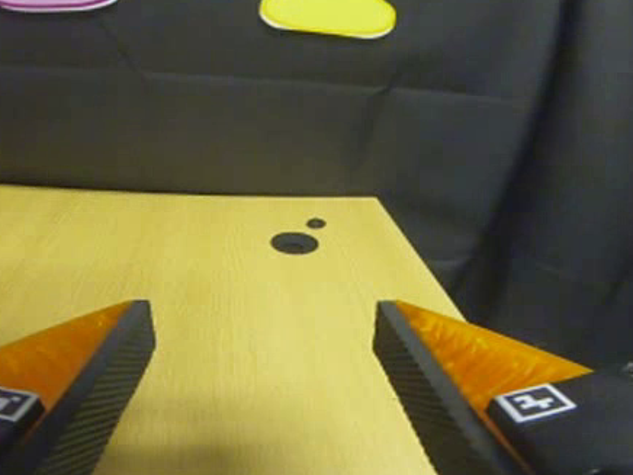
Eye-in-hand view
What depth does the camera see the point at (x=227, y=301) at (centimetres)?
Roughly 39.9 centimetres.
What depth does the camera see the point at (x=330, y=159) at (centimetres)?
Roughly 58.2 centimetres.
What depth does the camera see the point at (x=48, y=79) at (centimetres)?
Roughly 41.0 centimetres.
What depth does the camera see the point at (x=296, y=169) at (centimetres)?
Roughly 58.4 centimetres.
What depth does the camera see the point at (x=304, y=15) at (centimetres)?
Roughly 43.2 centimetres.
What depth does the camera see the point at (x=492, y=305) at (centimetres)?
Roughly 75.0 centimetres.
